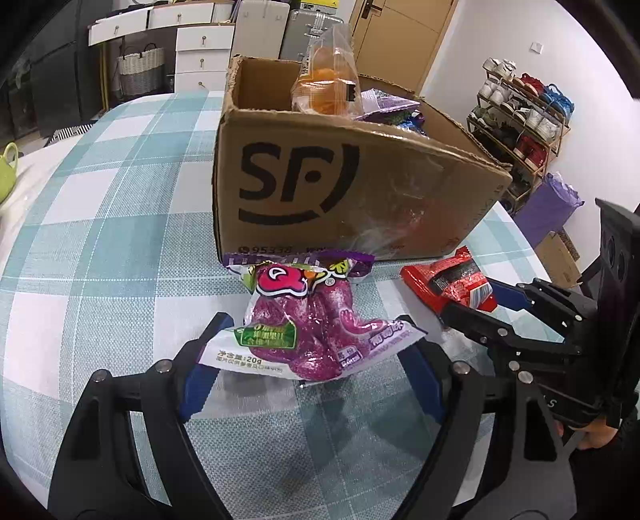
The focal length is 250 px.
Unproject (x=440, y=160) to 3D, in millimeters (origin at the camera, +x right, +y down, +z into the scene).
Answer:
(88, -63, 145)

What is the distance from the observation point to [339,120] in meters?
0.12

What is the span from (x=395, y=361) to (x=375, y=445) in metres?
0.07

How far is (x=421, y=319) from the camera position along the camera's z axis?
0.20 metres

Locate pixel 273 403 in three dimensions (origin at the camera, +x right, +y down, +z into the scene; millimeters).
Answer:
(-25, 96, 134)

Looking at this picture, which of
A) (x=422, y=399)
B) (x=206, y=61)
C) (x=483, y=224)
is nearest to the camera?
(x=422, y=399)

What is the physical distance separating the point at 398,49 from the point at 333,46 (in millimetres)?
3294

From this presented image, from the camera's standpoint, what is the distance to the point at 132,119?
12.83 inches

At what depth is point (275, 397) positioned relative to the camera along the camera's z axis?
5.42 inches

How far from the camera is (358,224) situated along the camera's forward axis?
0.605 feet

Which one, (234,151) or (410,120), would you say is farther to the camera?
(410,120)

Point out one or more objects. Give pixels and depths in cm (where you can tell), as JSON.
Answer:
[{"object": "purple gummy bag", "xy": [308, 320]}, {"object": "cardboard box", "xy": [344, 180], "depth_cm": 14.7}]

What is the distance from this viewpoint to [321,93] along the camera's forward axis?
5.47 inches

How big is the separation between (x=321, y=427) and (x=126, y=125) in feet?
1.71

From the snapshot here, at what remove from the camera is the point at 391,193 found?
6.45 inches

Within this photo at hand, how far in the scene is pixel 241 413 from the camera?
125 mm

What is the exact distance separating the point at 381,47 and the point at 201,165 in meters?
3.13

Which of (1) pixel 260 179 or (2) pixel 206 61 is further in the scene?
(2) pixel 206 61
